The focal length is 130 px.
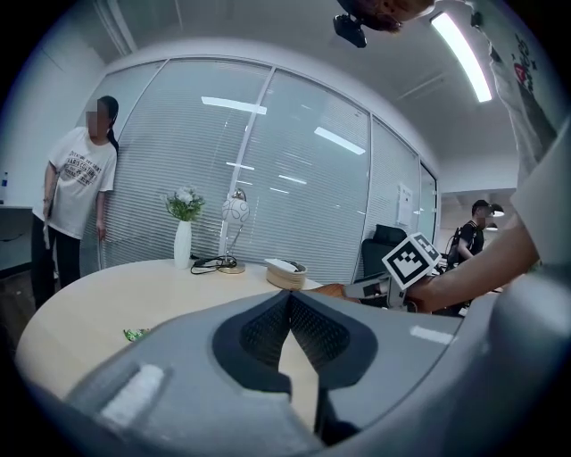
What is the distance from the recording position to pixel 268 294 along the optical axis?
0.098 m

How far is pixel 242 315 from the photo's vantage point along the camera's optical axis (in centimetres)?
6.5

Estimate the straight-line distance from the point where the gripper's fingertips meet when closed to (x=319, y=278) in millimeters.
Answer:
989

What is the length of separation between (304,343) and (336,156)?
1173 millimetres

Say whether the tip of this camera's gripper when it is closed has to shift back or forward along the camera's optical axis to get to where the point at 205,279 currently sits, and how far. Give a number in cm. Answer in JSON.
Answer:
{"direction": "forward", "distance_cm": 36.0}

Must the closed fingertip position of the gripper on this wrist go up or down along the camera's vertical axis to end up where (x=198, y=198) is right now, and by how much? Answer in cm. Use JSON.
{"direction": "up", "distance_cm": 17.7}

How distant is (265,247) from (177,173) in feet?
2.497

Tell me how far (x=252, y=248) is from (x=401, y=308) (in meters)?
0.800

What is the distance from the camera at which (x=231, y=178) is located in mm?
791

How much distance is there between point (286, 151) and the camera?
2.866ft

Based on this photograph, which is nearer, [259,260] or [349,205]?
[259,260]

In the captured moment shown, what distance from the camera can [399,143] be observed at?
48.90 inches

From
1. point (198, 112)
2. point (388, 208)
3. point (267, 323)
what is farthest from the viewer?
point (388, 208)

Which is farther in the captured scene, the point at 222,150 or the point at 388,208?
the point at 388,208

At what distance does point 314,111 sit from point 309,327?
1.337 m

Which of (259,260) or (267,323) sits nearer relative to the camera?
(267,323)

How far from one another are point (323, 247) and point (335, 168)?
629 millimetres

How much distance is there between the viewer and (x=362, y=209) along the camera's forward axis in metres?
1.078

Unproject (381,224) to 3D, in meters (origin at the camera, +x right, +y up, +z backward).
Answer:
(0.909, 0.011, -1.158)

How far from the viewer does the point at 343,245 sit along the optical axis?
3.409ft

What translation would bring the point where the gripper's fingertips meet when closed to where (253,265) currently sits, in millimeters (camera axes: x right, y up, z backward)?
(-210, -186, -664)

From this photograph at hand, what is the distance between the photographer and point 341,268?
104.7 cm

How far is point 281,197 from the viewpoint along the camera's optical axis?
883 millimetres

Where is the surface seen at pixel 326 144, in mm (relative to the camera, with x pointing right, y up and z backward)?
(311, 647, -955)

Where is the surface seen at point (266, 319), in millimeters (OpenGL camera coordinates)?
(-13, -58, -72)

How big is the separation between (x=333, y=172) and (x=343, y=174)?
0.096 m

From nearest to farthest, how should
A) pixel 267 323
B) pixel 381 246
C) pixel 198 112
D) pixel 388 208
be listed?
pixel 267 323
pixel 198 112
pixel 381 246
pixel 388 208
